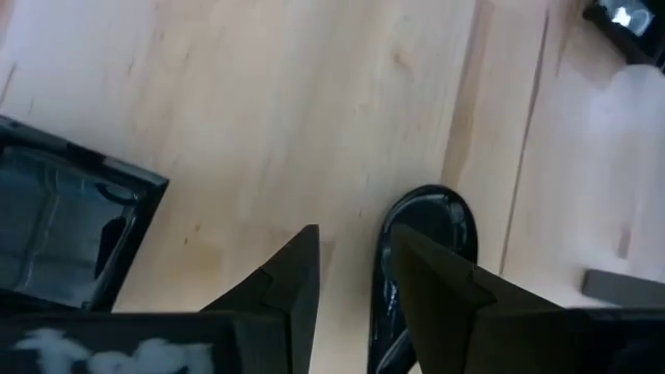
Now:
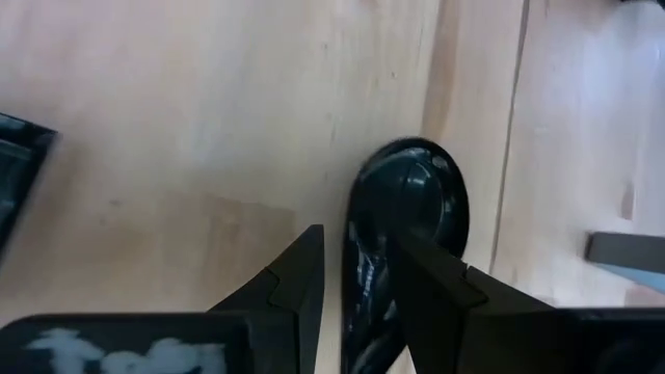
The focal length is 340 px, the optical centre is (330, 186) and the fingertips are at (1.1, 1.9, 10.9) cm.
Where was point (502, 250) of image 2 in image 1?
[507, 276]
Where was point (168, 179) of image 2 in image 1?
[238, 210]
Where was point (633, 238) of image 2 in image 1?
[623, 277]
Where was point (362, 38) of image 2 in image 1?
[395, 98]
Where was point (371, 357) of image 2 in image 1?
[392, 363]
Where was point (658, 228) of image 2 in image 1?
[652, 267]
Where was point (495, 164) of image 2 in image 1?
[503, 207]
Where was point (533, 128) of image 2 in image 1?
[539, 177]
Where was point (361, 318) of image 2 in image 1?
[385, 328]
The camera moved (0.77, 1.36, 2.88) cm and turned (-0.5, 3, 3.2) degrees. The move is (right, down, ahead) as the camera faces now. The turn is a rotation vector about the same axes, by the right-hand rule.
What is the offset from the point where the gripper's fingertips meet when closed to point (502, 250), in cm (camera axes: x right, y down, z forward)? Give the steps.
In image 1: (507, 276)
Lens distortion: small, but the parallax is too slight for a reliable depth
Estimated depth ≈ 14.4 cm
Right of the camera = (x - centre x) * depth / focal length = (502 - 330) * 14.4 / 340 = 7.3 cm
Down from the camera = (y - centre y) * depth / focal length = (250 - 186) * 14.4 / 340 = 2.7 cm
Offset = (right, down, depth) - fingertips = (7.3, 2.7, 14.4) - (1.1, 1.9, 10.9) = (6.2, 0.8, 3.5) cm
Is that point where the fingertips would close? no
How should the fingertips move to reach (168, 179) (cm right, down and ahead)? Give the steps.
In image 1: (238, 210)
Lens distortion: small
Without the rotation = (238, 210) rotated by (0.5, -3, -3.2) degrees = (220, 213)
Disparity in x = 220 - 168 = 52 px
Pixels from centre = 220 - 330 = -110 px
Depth = (focal length * move right - pixels from centre * move ahead) / disparity = (340 * 0.77 - (-110) * 2.88) / 52 = (261.8 - (-316.8)) / 52 = 578.6 / 52 = 11.1 cm
Right of the camera = (x - centre x) * depth / focal length = (168 - 330) * 11.1 / 340 = -5.3 cm
Down from the camera = (y - centre y) * depth / focal length = (179 - 186) * 11.1 / 340 = -0.2 cm
Offset = (right, down, depth) - fingertips = (-5.3, -0.2, 11.1) - (1.1, 1.9, 10.9) = (-6.4, -2.1, 0.2) cm
Is that point where the fingertips would close? no
